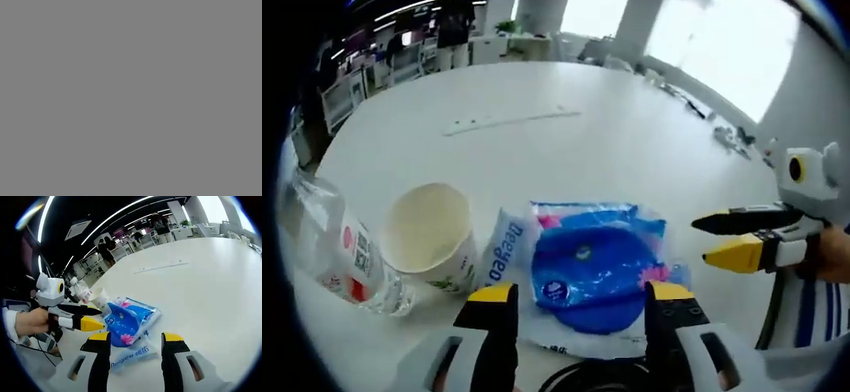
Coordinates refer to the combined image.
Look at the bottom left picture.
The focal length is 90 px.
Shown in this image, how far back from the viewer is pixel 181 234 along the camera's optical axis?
1.95 metres

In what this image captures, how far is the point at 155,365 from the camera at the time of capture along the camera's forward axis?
0.12 m

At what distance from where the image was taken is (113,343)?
0.606ft

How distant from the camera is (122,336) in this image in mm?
174

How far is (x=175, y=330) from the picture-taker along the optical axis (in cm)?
15.4

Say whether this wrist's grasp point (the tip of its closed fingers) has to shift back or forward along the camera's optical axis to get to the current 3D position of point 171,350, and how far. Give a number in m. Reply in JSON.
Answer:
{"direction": "back", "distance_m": 0.064}

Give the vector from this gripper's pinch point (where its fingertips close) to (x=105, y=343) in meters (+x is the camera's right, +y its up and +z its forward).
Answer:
(-0.042, 0.006, -0.051)

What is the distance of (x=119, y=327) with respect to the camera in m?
0.20

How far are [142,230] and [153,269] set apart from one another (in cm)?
318.1

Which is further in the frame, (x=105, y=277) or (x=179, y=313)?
(x=105, y=277)

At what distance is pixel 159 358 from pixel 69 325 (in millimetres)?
174

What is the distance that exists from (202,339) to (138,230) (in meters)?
3.60

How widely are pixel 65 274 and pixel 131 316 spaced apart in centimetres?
630.8

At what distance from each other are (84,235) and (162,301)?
5.19 m

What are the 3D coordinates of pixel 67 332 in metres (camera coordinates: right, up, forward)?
(-0.384, -0.210, 0.344)

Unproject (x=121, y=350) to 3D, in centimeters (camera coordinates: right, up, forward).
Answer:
(-3.1, -12.4, 16.6)

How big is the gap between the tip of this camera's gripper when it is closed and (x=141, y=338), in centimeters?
5.3

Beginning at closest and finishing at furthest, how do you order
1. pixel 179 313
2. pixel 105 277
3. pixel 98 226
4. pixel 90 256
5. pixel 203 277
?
1. pixel 179 313
2. pixel 203 277
3. pixel 105 277
4. pixel 98 226
5. pixel 90 256

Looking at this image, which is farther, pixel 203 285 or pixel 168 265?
pixel 168 265

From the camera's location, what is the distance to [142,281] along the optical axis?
14.40 inches

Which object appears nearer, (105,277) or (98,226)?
(105,277)

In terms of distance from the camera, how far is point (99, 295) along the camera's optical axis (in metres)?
0.26

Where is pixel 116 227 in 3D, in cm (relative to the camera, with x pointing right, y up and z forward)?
(-117.7, 424.9, 403.8)

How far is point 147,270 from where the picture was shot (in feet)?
1.39

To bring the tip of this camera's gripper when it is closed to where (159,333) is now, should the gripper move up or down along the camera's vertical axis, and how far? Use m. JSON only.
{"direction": "down", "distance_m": 0.026}

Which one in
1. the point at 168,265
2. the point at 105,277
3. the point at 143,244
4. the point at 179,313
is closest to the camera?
the point at 179,313

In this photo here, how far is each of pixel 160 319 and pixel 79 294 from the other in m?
0.30
